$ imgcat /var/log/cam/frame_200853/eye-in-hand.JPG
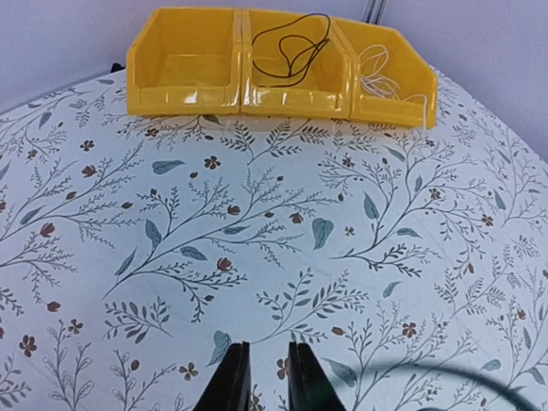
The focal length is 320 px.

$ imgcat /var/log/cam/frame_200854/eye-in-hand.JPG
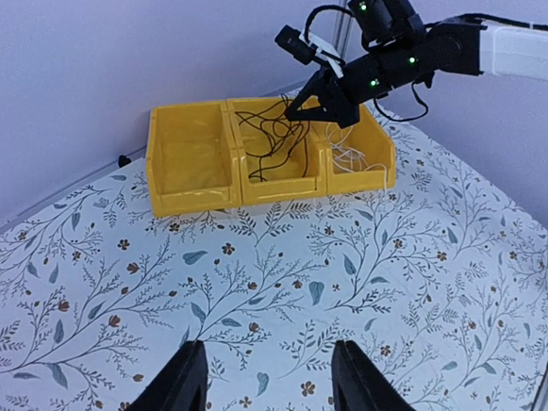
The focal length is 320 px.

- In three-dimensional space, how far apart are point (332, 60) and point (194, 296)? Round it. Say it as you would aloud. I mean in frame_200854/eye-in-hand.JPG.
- thirty-four centimetres
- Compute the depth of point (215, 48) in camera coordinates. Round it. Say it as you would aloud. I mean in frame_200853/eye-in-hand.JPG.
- forty-two centimetres
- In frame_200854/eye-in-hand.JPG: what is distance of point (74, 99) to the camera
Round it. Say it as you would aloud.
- thirty-nine centimetres
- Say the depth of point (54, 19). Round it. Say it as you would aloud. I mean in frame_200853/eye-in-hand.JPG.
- thirty-one centimetres
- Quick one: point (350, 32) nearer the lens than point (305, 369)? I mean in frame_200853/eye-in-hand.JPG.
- nope
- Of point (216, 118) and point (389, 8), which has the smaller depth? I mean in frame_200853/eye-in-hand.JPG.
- point (216, 118)
